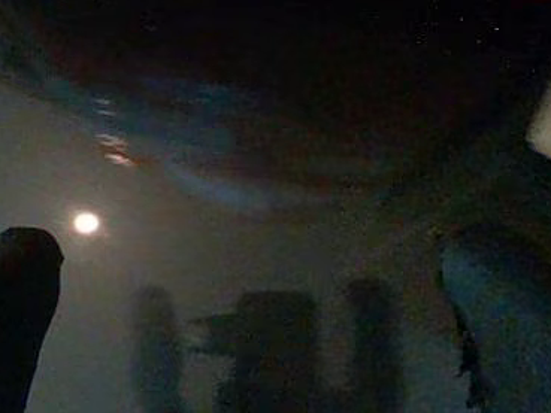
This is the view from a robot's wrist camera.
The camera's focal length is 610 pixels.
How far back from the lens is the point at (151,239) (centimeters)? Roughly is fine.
about 16 centimeters
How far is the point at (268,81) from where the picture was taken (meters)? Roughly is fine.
about 0.16 meters
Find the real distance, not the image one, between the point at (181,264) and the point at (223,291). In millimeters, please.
about 13 millimeters
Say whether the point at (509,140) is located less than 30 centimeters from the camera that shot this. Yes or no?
yes
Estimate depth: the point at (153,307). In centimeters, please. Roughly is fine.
about 15 centimeters
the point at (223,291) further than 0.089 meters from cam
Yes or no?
yes
